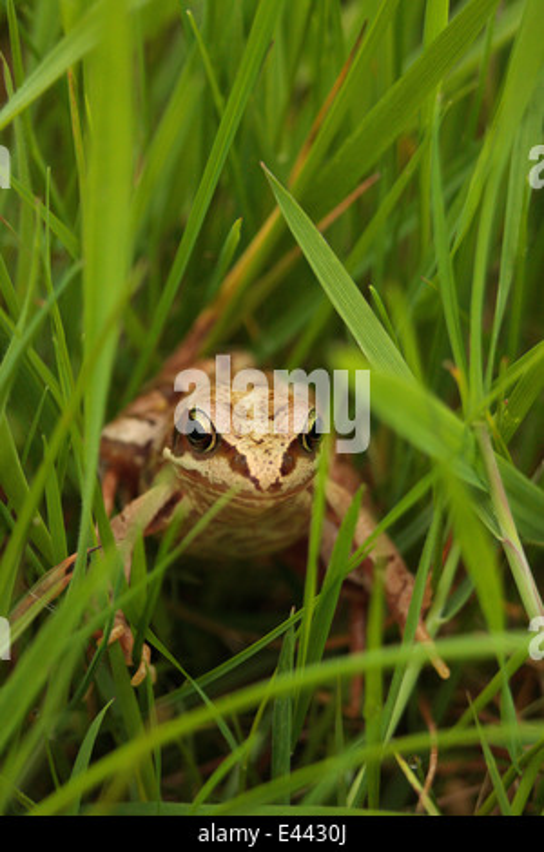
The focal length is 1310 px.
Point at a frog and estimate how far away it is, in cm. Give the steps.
Location: (234, 466)
Opposite edges: (107, 426), (427, 593)
Size in the image = sqrt((427 - 107)^2 + (593 - 426)^2) = 361 px
Real size ≈ 4.7 cm
Distance = focal length * real size / size in the image = 1310 * 4.7 / 361 = 17.1 cm
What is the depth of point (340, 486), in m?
0.182
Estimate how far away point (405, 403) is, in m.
0.125
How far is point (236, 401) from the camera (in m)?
0.167
